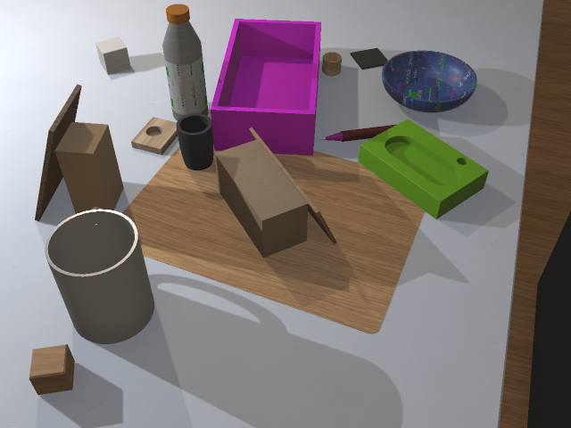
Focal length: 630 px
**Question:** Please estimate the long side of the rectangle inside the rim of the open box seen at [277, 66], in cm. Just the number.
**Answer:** 22.8

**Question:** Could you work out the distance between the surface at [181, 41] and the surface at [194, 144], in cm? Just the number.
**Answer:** 14.1

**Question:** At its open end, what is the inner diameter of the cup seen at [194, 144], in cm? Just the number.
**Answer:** 3.7

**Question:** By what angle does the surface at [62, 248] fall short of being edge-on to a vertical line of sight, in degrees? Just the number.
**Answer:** 0

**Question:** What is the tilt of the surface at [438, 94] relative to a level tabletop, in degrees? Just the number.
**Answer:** 0

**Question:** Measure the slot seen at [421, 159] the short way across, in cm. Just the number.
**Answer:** 4.6

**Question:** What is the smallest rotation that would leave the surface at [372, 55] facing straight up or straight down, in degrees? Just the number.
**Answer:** 0

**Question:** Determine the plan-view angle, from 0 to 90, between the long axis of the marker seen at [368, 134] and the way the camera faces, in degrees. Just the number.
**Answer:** 79

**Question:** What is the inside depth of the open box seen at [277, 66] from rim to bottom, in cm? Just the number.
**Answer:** 6.1

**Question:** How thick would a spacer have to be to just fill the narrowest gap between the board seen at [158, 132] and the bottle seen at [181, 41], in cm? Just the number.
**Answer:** 1.5

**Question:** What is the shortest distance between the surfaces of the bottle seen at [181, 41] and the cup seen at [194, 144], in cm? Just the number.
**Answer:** 6.4

